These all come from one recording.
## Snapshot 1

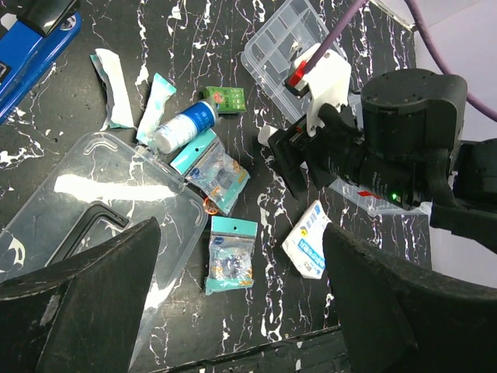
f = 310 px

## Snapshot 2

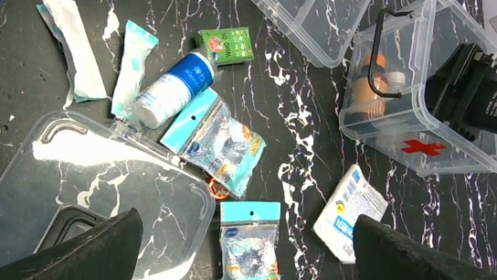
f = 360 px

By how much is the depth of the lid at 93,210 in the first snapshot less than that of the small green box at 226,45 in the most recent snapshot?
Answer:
6 centimeters
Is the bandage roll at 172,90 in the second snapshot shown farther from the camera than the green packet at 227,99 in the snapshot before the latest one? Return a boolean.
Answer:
false
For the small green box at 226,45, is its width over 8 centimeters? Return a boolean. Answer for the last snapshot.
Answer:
false
